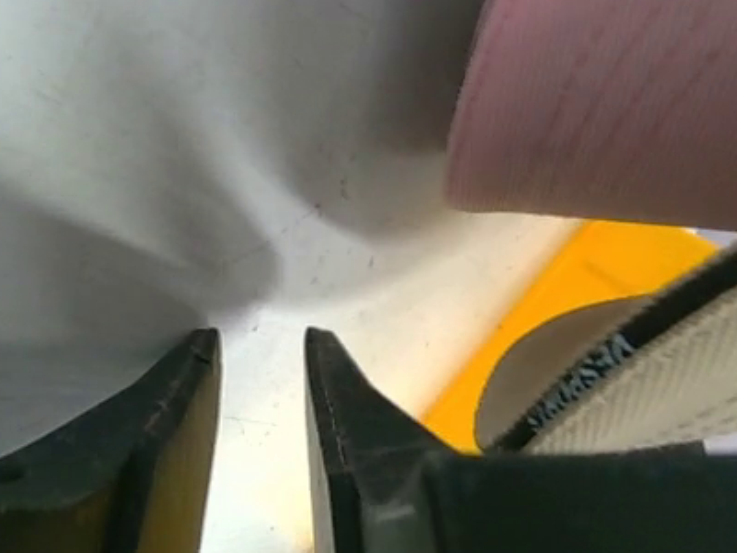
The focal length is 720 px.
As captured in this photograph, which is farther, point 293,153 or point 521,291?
point 521,291

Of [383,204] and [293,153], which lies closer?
[293,153]

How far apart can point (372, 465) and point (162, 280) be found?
0.065 metres

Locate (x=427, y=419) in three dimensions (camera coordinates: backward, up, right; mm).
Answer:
(-329, -64, 25)

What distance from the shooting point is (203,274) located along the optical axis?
5.30 inches

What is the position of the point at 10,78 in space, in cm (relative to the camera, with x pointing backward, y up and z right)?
(-8.1, 2.4, -4.2)

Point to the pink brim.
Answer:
[701,17]

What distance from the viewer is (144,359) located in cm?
13.7

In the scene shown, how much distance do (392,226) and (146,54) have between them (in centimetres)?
9.9

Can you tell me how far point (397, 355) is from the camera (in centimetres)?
25.2

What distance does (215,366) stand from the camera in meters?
0.144

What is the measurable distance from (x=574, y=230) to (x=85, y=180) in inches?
10.19

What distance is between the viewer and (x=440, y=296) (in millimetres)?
245

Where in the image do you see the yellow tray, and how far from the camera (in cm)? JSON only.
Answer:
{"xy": [590, 274], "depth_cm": 32.2}

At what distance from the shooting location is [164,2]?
0.298 ft

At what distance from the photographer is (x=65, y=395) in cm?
12.5

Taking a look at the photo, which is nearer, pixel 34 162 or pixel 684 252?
pixel 34 162

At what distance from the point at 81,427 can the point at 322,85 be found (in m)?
0.071

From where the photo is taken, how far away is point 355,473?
0.074 m
